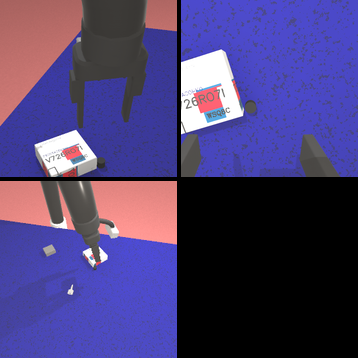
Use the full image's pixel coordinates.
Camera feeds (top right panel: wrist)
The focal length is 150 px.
What movement along the gripper's own three axes takes its tips to the box? Use a full sentence. The fingertips will meet the box after a gripper-frame move of 5.9 centimetres to the left, 0.8 centimetres up and 8.0 centimetres forward.
find the forward offset of the cap from the fingertips along the tool axis
Use a full sentence. Ignoring sideways offset, the cap is ahead of the fingertips along the gripper's axis by 9.2 centimetres.
